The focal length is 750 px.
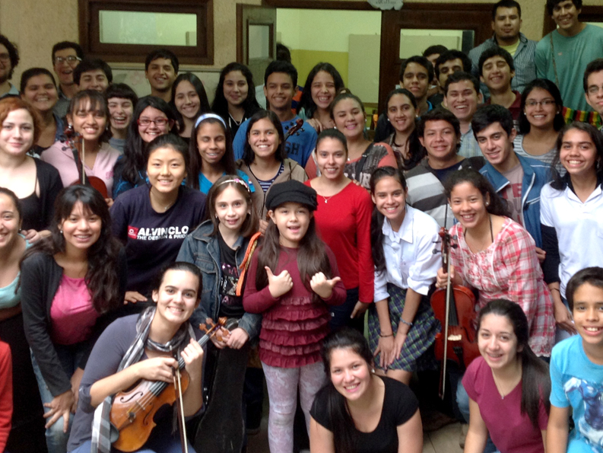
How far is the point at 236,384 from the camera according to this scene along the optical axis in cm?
299

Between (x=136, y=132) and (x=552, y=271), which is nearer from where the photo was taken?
(x=552, y=271)

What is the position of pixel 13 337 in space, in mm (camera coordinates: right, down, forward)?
(-1077, 415, 2865)

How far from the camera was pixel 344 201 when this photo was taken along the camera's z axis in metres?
3.24

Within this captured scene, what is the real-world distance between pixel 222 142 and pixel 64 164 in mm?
729

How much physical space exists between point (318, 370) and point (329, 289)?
1.24 feet

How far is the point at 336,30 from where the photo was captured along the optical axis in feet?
29.8

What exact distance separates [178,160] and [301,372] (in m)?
1.00

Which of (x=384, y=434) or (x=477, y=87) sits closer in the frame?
(x=384, y=434)

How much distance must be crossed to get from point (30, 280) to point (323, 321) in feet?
3.57

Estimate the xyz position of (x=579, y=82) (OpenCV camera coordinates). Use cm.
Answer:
(172, -89, 463)

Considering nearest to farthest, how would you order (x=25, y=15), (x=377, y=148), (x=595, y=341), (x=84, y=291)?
1. (x=595, y=341)
2. (x=84, y=291)
3. (x=377, y=148)
4. (x=25, y=15)

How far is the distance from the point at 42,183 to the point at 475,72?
9.23 ft

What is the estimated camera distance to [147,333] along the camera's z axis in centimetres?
257

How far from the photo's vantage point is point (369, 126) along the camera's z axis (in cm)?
692

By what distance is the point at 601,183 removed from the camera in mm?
2955

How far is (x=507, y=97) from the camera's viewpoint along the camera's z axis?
4218 millimetres

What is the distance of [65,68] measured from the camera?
487 cm

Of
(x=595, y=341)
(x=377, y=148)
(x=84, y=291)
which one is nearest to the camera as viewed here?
(x=595, y=341)

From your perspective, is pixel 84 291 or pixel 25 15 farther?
pixel 25 15

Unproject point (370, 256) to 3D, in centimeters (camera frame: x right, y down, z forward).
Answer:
(30, 13, 322)

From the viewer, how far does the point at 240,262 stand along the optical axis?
3022 millimetres

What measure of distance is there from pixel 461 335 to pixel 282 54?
13.0 ft
